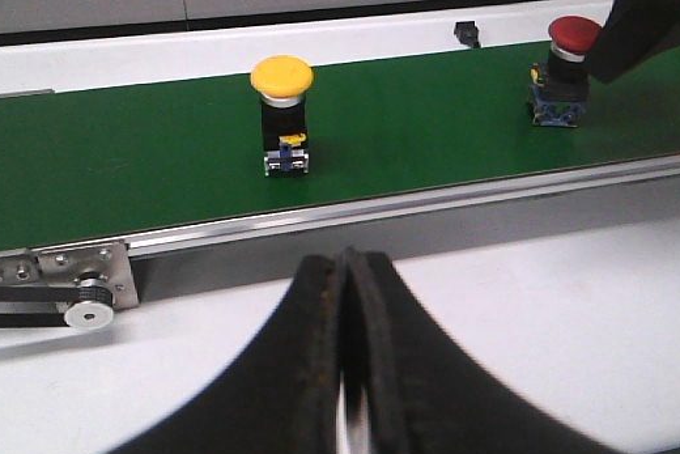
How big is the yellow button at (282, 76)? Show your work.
True size ~ 3.6 cm
Edge pixels: (251, 76), (313, 76)
Size in the image = 313 - 251 = 62 px
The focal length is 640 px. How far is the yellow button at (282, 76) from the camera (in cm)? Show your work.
Distance = focal length * true size / size in the image = 640 * 3.6 / 62 = 37.2 cm
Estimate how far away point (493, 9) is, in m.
0.724
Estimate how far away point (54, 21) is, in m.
0.644
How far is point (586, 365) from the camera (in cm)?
40.9
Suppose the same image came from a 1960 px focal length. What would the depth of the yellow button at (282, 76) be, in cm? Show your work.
Distance = focal length * true size / size in the image = 1960 * 3.6 / 62 = 113.8 cm
